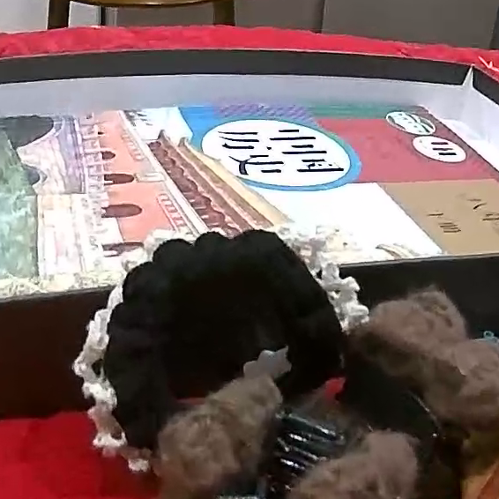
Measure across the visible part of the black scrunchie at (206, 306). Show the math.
True size ≈ 5.4 cm
Edges: (103, 366), (321, 286)
Size in pixels = √((321 − 103)² + (366 − 286)²) = 232 px
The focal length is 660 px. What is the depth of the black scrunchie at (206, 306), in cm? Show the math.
Depth = focal length × true size ÷ size in pixels = 660 × 5.4 ÷ 232 = 15.4 cm
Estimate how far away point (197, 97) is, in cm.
35.0
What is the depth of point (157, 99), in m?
0.345
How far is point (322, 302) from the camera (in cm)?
15.4
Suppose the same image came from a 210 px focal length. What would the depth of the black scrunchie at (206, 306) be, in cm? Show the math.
Depth = focal length × true size ÷ size in pixels = 210 × 5.4 ÷ 232 = 4.9 cm
